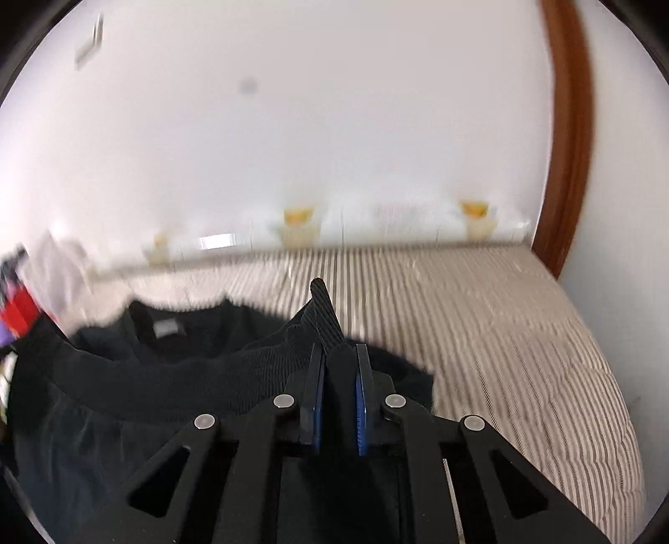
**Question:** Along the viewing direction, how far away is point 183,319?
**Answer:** approx. 27.4 cm

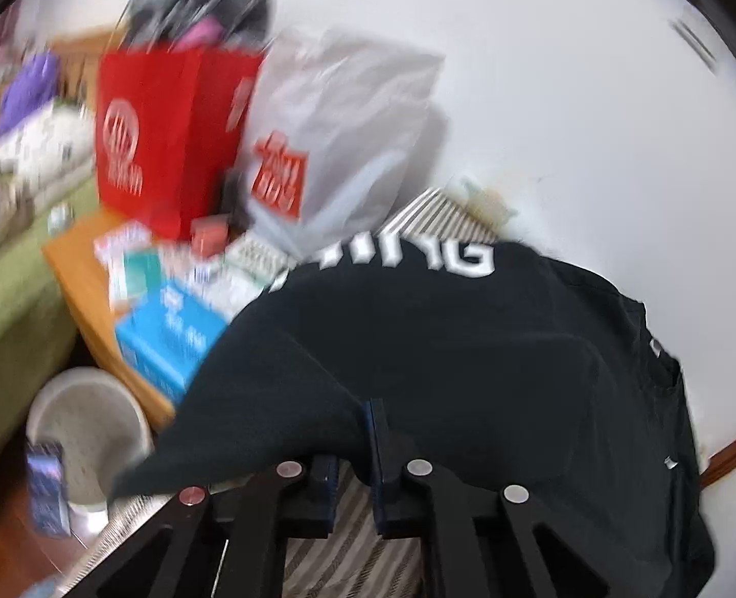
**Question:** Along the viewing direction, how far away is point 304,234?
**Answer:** approx. 39.0 cm

